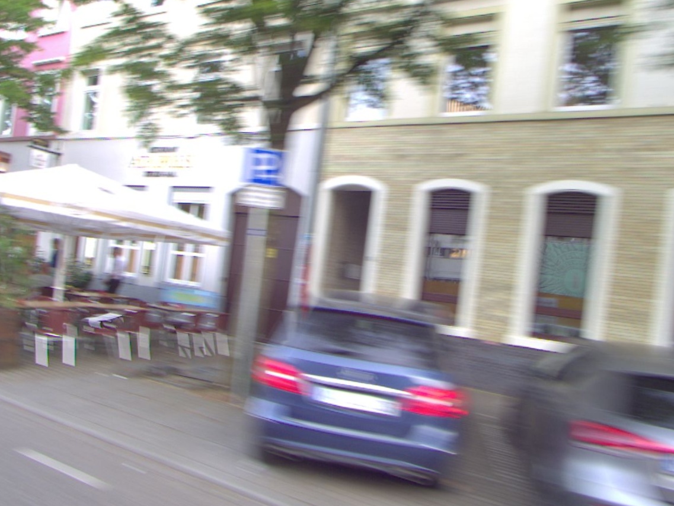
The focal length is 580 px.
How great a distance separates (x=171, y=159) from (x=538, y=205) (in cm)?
930

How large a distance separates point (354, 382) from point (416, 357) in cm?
51

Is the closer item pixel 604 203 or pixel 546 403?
pixel 546 403

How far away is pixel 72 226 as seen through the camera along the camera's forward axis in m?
10.5

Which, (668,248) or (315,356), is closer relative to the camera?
(315,356)

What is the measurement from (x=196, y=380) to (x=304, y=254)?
4.86 m

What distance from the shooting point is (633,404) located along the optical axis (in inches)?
137

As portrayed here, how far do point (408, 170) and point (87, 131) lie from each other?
1080 cm

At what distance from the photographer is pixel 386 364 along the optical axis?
4.46 meters

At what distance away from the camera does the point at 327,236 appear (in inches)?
499

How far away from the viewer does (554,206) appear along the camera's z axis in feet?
33.1

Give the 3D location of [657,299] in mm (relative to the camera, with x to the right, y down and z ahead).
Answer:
(5000, 690, 8934)

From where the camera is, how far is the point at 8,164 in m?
19.5

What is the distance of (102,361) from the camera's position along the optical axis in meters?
8.97

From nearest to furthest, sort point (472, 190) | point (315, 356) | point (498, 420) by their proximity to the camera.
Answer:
point (315, 356)
point (498, 420)
point (472, 190)

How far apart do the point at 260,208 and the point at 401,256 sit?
5.01m

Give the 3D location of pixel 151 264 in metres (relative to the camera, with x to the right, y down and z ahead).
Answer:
(-4.78, 0.30, 15.26)

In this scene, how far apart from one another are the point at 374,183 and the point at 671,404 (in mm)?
8827

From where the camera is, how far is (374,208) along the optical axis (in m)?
12.0

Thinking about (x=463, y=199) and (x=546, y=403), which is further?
(x=463, y=199)

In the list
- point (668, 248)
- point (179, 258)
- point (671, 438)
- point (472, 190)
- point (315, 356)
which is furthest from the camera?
point (179, 258)

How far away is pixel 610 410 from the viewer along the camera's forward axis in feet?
12.1

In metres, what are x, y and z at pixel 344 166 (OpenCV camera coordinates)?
(0.16, -1.72, 12.37)
